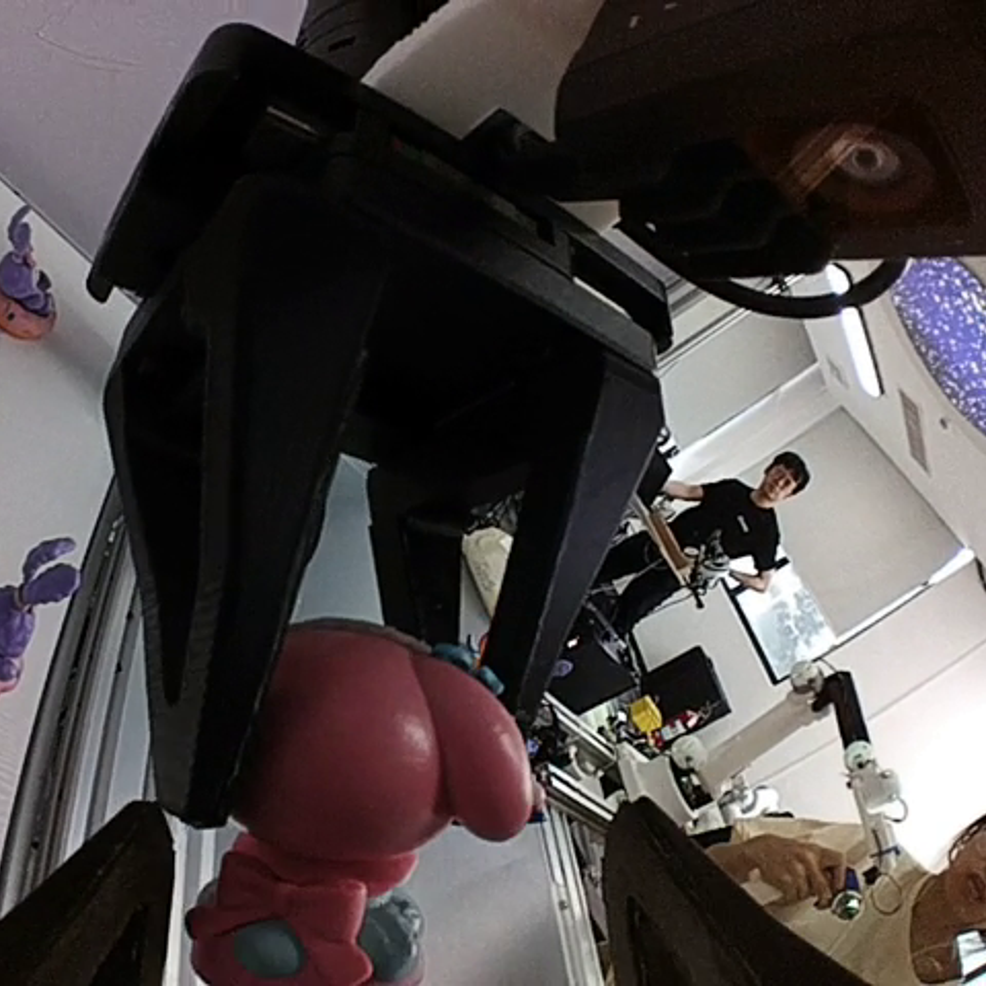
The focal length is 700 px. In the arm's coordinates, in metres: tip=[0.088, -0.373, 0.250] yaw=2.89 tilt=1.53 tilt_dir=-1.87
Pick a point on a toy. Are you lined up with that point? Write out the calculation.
Toy: pixel (372, 750)
Where the gripper would land, going straight down: (389, 844)
Error right in the picture ≈ -0.017 m
Error up in the picture ≈ 0.002 m
Picture right, in the arm's axes = (cos(yaw), sin(yaw)) = (cos(2.89), sin(2.89)) = (-0.969, 0.249)
Picture up, in the arm's axes = (-sin(yaw), cos(yaw)) = (-0.249, -0.969)
Move = error right * picture right + error up * picture up = -0.017 * (-0.969, 0.249) + 0.002 * (-0.249, -0.969) = (0.016, -0.006) m
New position = tip + move = (0.088, -0.373) + (0.016, -0.006) = (0.104, -0.379) m
Length of the move = sqrt(0.016^2 + (-0.006)^2) = 0.017 m
Lined up (within 0.02 m)? 0.017 < 0.02, so yes
